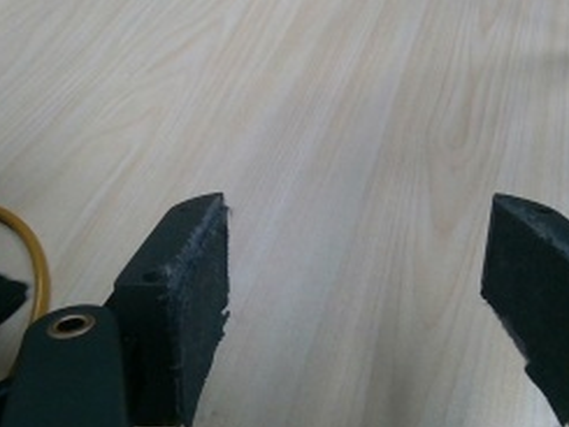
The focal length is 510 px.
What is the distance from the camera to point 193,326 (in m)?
0.082

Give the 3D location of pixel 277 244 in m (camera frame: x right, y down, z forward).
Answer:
(-0.003, 0.013, 0.213)

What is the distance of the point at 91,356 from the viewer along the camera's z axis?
0.064 metres

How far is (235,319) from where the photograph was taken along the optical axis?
7.63 inches

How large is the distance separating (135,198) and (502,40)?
22.4 centimetres

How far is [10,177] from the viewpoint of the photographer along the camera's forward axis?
26.3cm

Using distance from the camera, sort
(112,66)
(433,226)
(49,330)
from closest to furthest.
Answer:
(49,330) → (433,226) → (112,66)

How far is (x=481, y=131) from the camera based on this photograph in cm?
24.1

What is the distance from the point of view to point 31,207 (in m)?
0.247

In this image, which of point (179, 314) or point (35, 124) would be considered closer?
point (179, 314)

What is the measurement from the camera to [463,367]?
0.170 metres

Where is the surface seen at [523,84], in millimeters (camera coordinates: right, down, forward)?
(127, -69, 259)

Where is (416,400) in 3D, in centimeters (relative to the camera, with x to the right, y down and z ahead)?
(4.4, 6.2, 16.5)

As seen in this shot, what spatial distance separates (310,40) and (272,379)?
214 mm

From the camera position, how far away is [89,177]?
0.255 metres

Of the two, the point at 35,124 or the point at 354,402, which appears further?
the point at 35,124

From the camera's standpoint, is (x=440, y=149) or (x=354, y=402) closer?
(x=354, y=402)

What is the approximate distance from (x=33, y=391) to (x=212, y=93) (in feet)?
0.806

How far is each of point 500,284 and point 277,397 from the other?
0.099m

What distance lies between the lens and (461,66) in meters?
0.276

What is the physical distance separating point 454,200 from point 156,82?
0.612ft

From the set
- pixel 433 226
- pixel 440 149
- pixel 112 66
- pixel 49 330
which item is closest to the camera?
pixel 49 330

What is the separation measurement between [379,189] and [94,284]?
128mm
